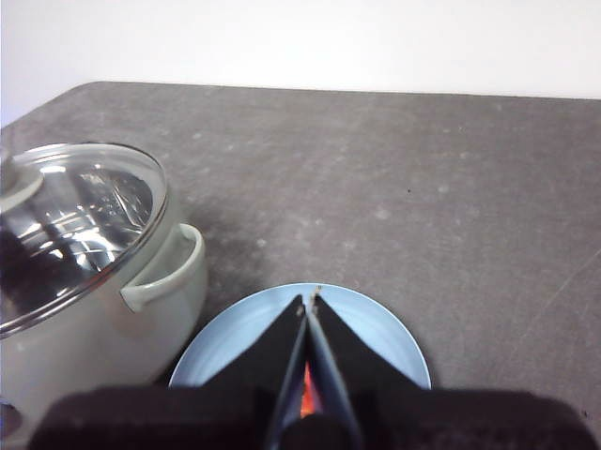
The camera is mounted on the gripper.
How far does the blue plate near (226, 342) lie from the point of view of this shot? [inches]
=> around 14.8 in
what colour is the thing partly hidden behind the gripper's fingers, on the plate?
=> it's a reddish-orange colour.
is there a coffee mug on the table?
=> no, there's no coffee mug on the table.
How far is point (429, 71) from me, looking through this camera? [inches]
=> around 28.3 in
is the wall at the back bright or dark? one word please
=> bright
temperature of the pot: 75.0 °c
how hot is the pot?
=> the pot is at 75.0 °c.
